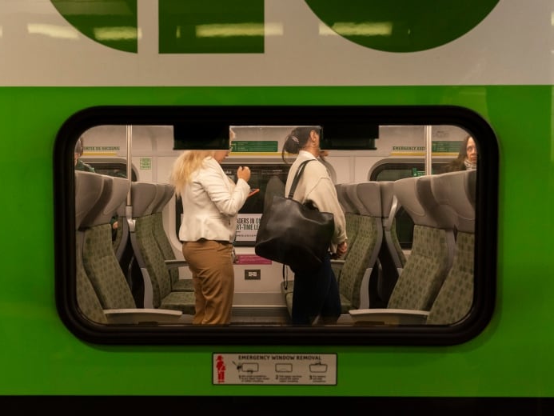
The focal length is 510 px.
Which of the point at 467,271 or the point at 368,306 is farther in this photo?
the point at 368,306

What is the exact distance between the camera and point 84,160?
5.23 metres

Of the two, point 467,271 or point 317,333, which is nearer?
point 317,333

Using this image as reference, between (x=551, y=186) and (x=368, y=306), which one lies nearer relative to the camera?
(x=551, y=186)

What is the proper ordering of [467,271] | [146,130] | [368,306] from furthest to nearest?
[146,130] > [368,306] > [467,271]

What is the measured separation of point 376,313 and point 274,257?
0.44 metres

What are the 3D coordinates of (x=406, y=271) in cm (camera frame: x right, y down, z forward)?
(72, 36, 286)

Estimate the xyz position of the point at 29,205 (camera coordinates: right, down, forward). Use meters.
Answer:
(-0.70, -0.01, 1.41)

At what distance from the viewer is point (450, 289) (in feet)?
6.98

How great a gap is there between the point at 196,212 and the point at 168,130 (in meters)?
1.04

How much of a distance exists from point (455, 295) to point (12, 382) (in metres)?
1.62

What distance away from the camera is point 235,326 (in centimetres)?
146

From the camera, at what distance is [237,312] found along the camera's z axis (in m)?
3.82

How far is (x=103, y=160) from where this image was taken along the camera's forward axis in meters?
5.24

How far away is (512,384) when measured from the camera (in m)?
1.46

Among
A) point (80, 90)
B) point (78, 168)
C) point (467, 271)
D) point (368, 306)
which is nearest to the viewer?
point (80, 90)

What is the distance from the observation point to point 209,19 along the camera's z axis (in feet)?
4.63

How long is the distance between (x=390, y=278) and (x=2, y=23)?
3.82 metres

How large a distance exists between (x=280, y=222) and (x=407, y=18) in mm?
949

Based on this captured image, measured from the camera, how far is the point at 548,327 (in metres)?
1.44

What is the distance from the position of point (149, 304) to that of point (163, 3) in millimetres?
3375

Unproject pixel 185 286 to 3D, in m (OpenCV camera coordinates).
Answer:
(-0.96, 0.81, 5.26)

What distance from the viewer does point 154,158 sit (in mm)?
5409
